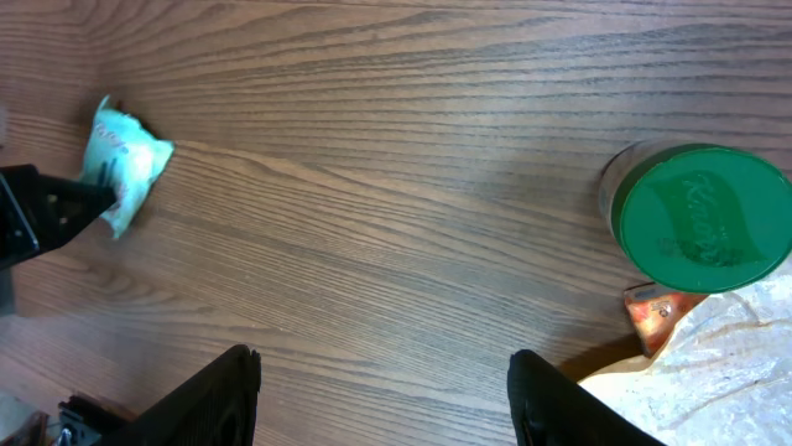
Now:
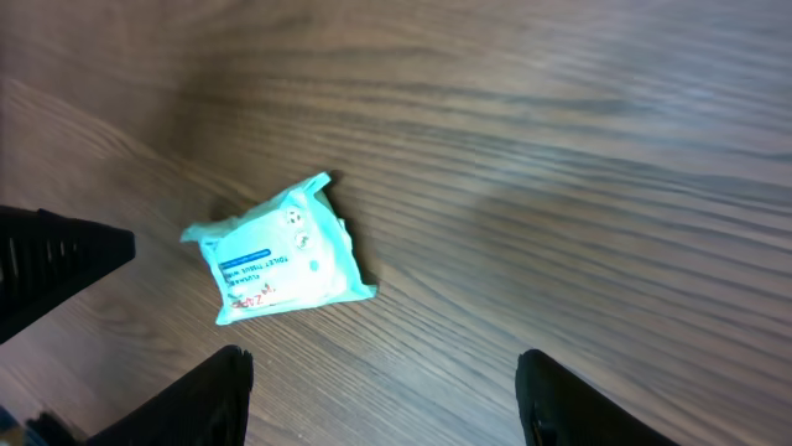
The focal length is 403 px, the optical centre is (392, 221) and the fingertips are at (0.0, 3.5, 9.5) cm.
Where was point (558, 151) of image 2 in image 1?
[399, 56]
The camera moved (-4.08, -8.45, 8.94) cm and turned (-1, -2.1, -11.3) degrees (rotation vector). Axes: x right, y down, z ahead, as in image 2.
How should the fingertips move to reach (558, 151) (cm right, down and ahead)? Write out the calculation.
Match in image 1: (399, 56)
Lens distortion: small
With the camera's turn undone = (399, 56) rotated by (1, 2.1, 11.3) degrees = (447, 53)
Disparity in x = 447 - 558 = -111 px
Pixels from centre = 447 - 392 = 55 px
Depth = (focal length * move right - pixels from centre * move ahead) / disparity = (403 * (-4.08) - 55 * 8.94) / (-111) = (-1644.24 - 491.7) / (-111) = -2135.94 / (-111) = 19.2 cm
Right of the camera = (x - centre x) * depth / focal length = (558 - 392) * 19.2 / 403 = 7.9 cm
Down from the camera = (y - centre y) * depth / focal length = (151 - 221) * 19.2 / 403 = -3.3 cm
From the fingertips = (right, down, depth) - fingertips = (7.9, -3.3, 19.2) - (0.0, 3.5, 9.5) = (7.9, -6.8, 9.7) cm
If I closed now, would that point be between the fingertips? no
